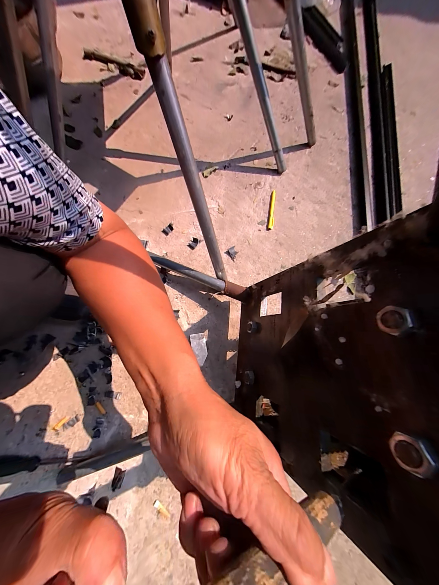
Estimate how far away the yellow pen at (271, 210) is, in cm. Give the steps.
Edge pixels: (274, 190), (269, 230)
Real size across the view: about 11.9 cm
Size in pixels = sqrt((274 - 269)^2 + (230 - 190)^2) = 40 px
Focal length: about 190 px
Depth = focal length * real size / size in pixels = 190 * 11.9 / 40 = 56.5 cm
